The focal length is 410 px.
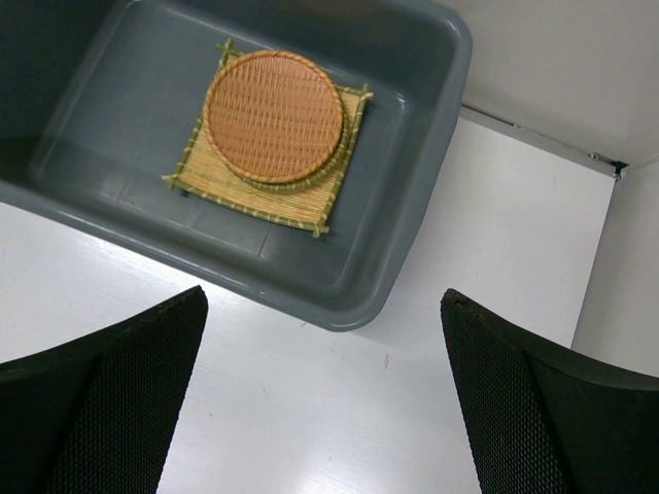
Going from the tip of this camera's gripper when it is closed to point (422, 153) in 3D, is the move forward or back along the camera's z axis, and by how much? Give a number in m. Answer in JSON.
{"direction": "forward", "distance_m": 0.274}

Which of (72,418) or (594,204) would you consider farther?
(594,204)

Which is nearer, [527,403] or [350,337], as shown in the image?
[527,403]

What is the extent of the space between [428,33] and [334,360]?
0.414 metres

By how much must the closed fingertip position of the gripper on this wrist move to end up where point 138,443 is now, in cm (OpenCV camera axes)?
(-4.4, 3.0, -5.0)

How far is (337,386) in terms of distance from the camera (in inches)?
20.46

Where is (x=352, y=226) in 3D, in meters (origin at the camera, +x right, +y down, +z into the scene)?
(0.019, -0.023, 0.546)

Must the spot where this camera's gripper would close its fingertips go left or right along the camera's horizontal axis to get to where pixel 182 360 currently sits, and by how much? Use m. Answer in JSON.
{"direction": "left", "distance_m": 0.043}

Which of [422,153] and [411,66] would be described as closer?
[422,153]

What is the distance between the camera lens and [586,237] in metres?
0.572

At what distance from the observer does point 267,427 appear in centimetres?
50.7

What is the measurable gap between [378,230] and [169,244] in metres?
0.232

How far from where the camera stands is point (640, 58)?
0.414m

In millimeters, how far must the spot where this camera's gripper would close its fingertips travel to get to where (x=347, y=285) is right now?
380

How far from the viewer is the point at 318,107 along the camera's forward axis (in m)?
0.532

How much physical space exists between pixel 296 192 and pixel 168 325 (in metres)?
0.431

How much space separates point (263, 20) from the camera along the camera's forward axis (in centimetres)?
54.1

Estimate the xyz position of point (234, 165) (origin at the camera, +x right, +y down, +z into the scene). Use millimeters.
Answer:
(-132, -100, 511)

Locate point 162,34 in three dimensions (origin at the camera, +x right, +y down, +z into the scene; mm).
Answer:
(-251, -298, 569)

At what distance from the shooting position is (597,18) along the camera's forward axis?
0.389 m

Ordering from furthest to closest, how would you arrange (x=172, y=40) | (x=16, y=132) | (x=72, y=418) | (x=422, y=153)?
(x=172, y=40)
(x=16, y=132)
(x=422, y=153)
(x=72, y=418)

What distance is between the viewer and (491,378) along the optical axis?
100 mm

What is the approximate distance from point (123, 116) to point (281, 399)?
436 millimetres

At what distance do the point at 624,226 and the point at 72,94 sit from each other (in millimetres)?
787

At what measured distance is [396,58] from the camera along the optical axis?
521mm

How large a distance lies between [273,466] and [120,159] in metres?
0.448

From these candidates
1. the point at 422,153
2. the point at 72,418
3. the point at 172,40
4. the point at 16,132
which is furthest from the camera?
the point at 172,40
